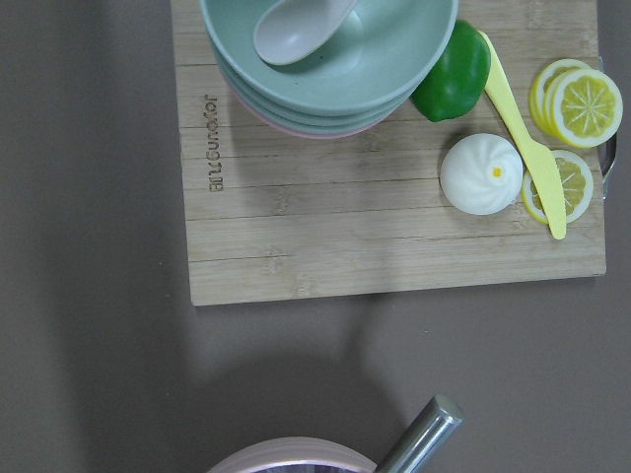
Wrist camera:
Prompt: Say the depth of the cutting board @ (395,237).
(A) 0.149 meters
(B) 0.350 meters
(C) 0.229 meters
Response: B

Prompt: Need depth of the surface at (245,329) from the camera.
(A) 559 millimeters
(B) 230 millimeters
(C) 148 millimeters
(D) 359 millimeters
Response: D

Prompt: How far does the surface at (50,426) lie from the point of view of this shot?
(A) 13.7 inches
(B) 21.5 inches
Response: A

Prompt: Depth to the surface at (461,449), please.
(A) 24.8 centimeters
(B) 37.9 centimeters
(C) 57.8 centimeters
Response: B

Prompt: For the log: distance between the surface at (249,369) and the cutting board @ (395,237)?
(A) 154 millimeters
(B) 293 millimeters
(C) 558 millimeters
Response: A

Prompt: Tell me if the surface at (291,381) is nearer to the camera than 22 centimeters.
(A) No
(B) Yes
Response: A

